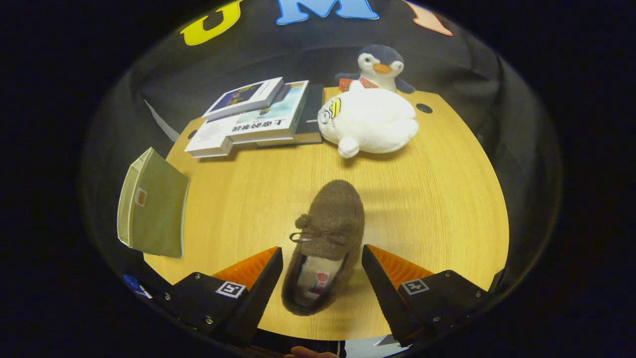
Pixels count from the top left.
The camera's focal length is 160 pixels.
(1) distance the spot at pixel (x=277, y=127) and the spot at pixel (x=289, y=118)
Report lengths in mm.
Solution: 35
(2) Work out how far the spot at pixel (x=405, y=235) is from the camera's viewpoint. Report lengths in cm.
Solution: 23.1
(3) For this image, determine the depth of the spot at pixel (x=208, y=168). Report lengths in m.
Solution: 0.373
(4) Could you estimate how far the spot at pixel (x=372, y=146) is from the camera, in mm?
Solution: 259
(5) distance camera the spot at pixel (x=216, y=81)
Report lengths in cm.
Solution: 43.6
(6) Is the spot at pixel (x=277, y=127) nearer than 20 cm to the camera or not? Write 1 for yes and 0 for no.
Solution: 0
